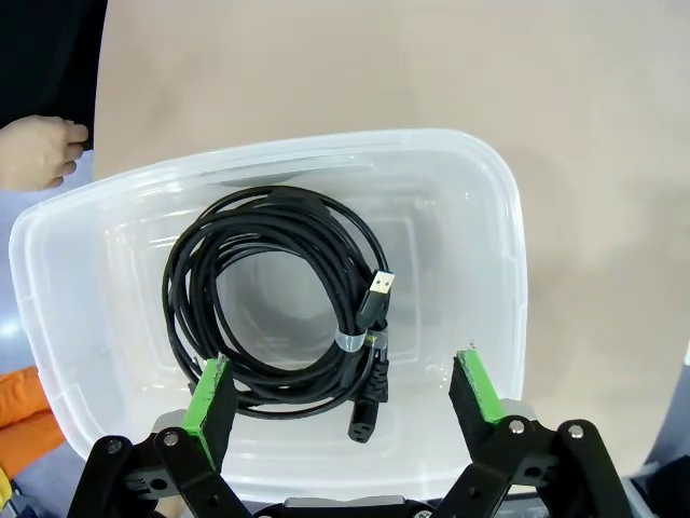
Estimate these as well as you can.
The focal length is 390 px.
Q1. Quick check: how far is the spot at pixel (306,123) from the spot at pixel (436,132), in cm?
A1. roughly 13.8 centimeters

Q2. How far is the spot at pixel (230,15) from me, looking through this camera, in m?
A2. roughly 0.270 meters

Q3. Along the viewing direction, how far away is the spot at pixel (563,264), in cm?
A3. roughly 28.6 centimeters

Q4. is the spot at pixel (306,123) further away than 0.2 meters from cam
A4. yes

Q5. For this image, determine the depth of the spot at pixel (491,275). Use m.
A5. roughly 0.204 meters

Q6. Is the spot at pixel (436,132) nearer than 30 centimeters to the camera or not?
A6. yes

